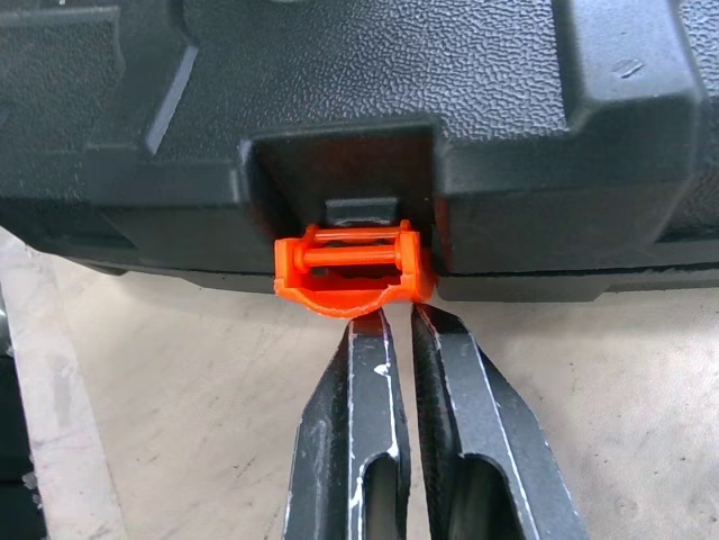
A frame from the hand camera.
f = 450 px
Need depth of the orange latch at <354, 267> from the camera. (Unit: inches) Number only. 3.5
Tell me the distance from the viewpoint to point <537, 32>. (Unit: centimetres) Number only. 7.4
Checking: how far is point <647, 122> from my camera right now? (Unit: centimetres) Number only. 6.5
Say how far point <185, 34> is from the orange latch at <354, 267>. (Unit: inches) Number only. 2.7
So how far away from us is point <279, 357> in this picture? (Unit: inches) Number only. 5.1
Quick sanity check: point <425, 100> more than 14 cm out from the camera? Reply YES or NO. NO
